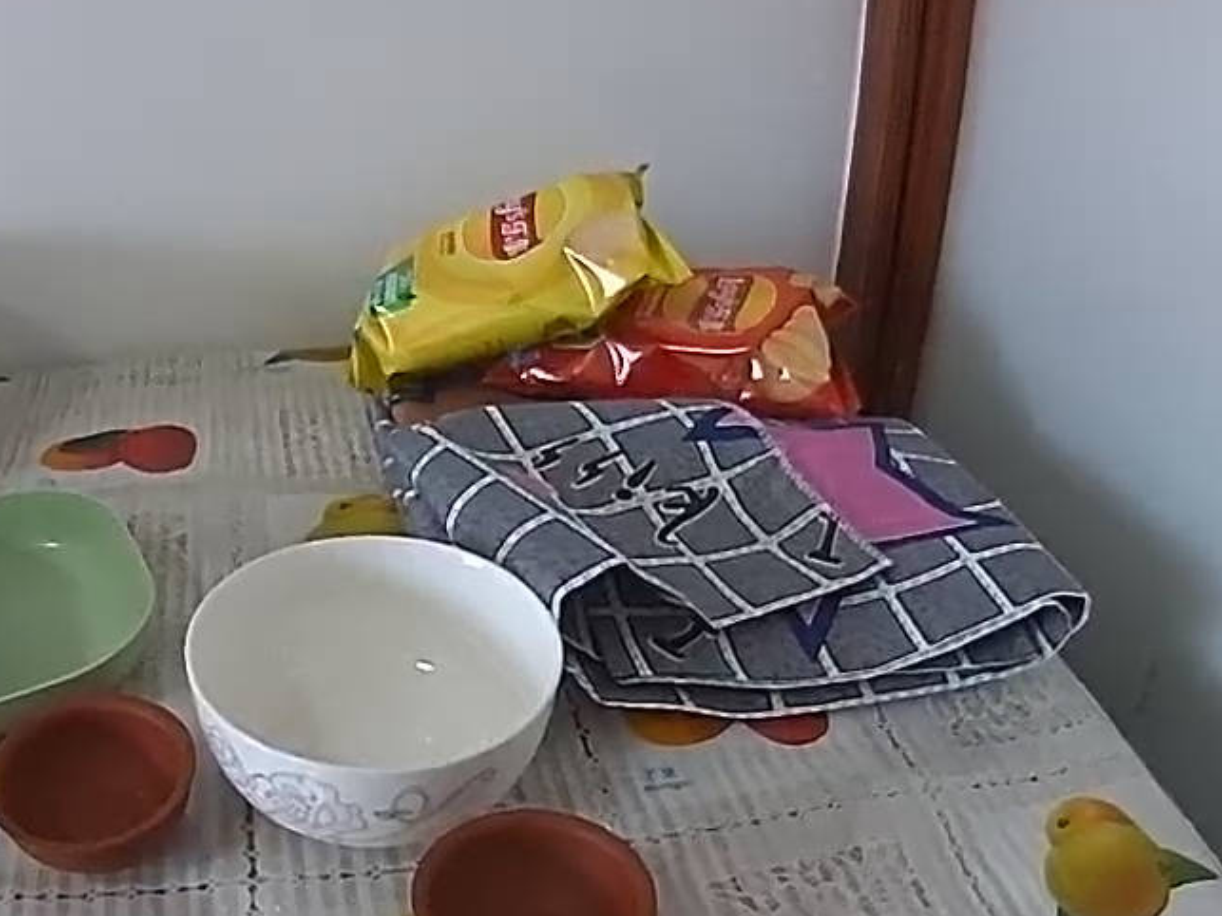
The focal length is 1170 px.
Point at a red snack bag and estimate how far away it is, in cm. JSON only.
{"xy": [726, 329], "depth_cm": 59.4}
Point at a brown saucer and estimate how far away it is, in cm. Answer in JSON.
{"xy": [536, 903], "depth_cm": 34.9}
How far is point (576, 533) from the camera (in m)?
0.42
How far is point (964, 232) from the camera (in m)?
0.68
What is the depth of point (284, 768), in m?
0.34
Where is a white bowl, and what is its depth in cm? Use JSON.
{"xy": [369, 681], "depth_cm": 42.1}
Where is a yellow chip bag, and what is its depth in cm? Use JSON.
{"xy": [506, 278], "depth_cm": 59.3}
